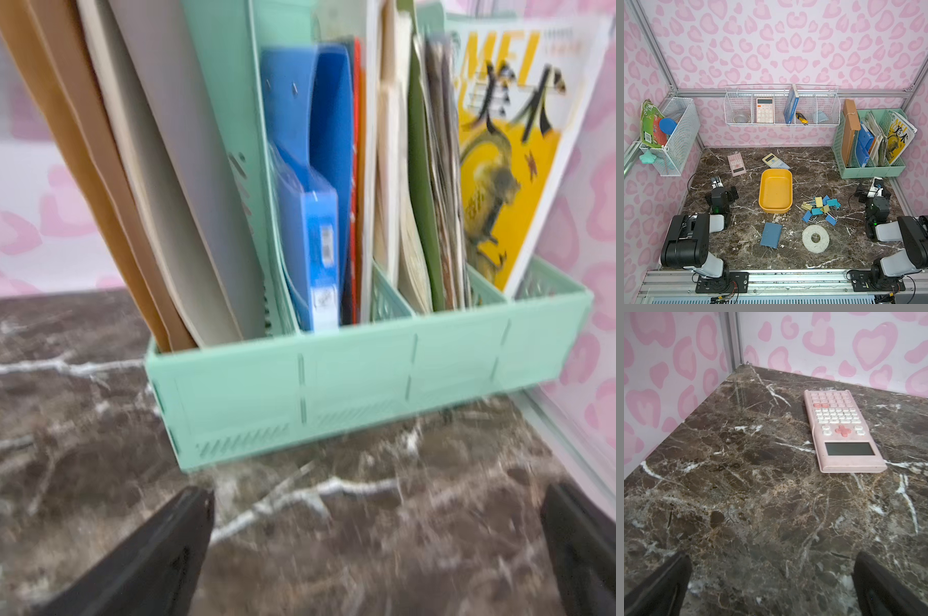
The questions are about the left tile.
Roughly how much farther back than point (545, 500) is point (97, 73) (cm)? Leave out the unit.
8.3
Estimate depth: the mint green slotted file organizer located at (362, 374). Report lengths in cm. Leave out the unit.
23.7
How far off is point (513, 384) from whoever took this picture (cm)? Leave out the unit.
27.6
